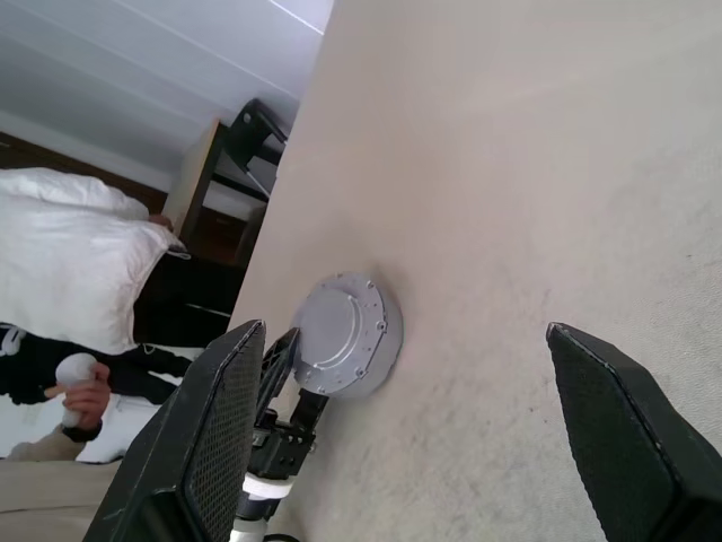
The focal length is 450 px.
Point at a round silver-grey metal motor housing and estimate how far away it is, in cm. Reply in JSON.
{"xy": [350, 322], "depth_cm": 29.0}
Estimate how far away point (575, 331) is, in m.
0.097
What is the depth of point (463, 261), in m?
0.275
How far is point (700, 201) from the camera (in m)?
0.175
